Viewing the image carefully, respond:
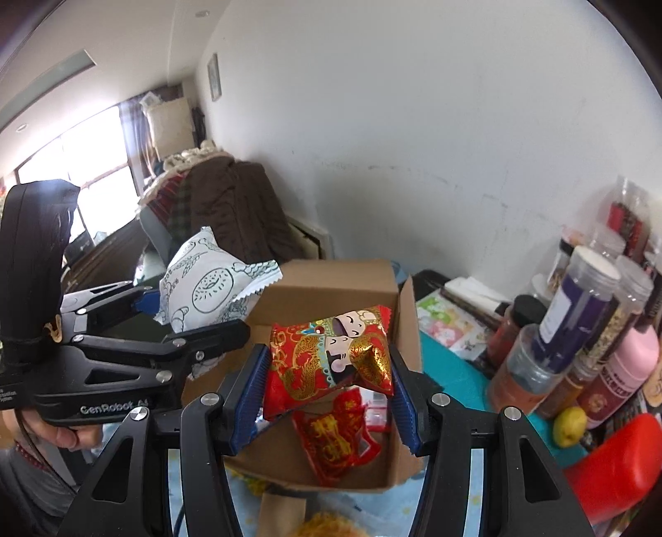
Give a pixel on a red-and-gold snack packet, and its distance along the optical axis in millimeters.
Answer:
[328,355], 99 millimeters

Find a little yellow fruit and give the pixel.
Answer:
[570, 425]

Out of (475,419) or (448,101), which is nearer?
(475,419)

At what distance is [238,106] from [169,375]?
1569 millimetres

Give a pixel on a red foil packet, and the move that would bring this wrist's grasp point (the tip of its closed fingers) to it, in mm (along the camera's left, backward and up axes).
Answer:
(335, 438), offset (-8, -103, -127)

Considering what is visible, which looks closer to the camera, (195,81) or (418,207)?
(418,207)

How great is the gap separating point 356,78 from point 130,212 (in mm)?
3573

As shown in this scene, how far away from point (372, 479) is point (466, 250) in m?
0.43

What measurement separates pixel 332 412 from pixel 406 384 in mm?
207

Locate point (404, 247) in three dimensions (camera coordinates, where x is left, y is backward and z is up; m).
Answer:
(-0.194, -0.609, 0.087)

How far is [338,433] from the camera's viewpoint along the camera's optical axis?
0.772 feet

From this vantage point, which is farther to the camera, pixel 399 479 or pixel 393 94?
pixel 393 94

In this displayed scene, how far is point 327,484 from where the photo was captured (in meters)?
0.20

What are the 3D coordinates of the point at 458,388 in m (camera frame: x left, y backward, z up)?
(-0.182, -0.295, -0.147)

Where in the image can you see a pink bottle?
(621,371)

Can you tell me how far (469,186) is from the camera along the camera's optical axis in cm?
38.7

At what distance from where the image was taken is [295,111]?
744mm

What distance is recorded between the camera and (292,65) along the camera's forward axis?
24.73 inches

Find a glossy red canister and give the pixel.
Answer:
(612, 466)

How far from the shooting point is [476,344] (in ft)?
1.16

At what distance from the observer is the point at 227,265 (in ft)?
0.44

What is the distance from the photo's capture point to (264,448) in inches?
9.76
